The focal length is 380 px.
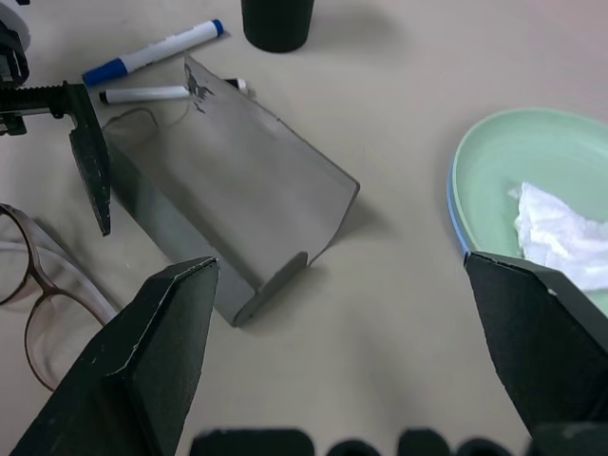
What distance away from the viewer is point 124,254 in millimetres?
226

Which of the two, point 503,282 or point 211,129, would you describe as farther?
point 211,129

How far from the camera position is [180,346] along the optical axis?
0.076 m

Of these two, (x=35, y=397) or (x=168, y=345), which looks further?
(x=35, y=397)

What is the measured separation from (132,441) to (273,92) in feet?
0.944

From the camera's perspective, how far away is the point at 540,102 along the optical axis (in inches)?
13.27

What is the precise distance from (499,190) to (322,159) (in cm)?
13.2

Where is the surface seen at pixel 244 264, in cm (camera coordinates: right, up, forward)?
(-3.1, -2.1, 21.5)

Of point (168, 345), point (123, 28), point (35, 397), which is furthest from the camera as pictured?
point (123, 28)

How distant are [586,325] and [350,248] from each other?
179 millimetres

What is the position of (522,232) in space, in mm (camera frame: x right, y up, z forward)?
(146, -2, 242)

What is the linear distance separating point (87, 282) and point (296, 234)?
0.417 ft

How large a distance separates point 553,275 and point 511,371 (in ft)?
0.078

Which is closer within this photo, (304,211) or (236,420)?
(236,420)

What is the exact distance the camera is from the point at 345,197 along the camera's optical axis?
9.02 inches

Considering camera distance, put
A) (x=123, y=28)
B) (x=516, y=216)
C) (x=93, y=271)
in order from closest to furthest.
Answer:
(x=93, y=271)
(x=516, y=216)
(x=123, y=28)

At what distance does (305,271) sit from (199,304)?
0.141m

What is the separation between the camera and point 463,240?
23.8cm

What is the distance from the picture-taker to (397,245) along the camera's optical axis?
24.5 cm

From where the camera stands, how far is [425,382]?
202 millimetres

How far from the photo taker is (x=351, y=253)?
23.9cm

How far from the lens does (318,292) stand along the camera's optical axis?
8.79 inches

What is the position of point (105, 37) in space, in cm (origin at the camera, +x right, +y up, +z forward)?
(-17.2, 17.0, 32.8)
